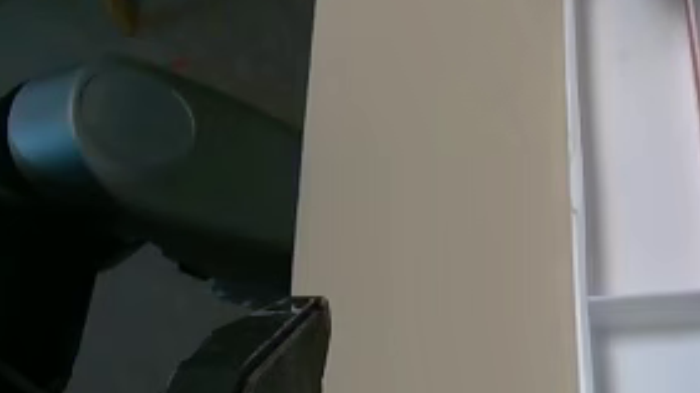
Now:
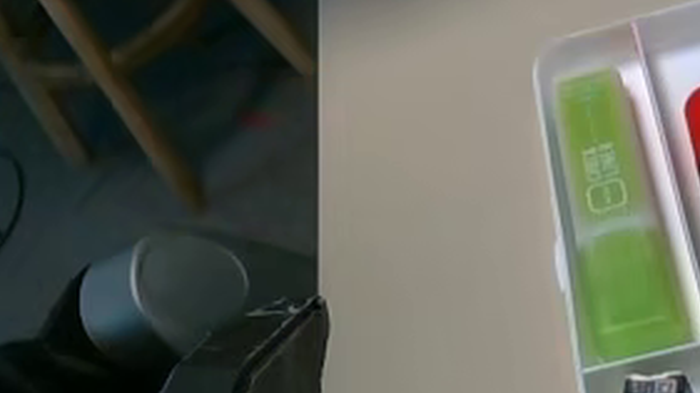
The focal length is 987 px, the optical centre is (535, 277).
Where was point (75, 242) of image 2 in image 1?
out of view
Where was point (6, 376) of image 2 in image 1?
out of view
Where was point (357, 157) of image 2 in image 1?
[359, 23]
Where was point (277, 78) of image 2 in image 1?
out of view
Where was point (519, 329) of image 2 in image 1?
[518, 241]
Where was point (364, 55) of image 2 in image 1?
out of view
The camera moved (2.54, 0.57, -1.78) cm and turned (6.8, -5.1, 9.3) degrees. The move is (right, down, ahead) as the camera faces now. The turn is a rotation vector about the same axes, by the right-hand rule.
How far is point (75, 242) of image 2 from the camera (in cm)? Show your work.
In image 1: out of view, so can't triangulate
Depth by eye ≈ 159.0 cm
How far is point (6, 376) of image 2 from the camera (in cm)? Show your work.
In image 1: out of view, so can't triangulate
Depth by eye ≈ 46.4 cm
